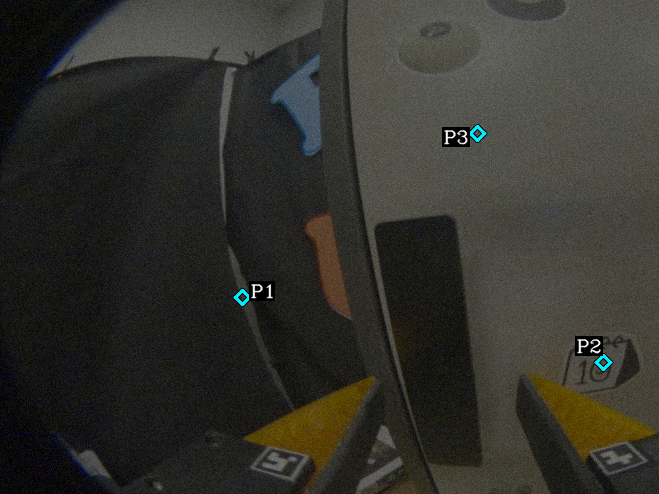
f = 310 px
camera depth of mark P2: 10.0 cm
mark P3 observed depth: 12.4 cm
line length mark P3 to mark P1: 114.0 cm
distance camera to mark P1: 115.5 cm
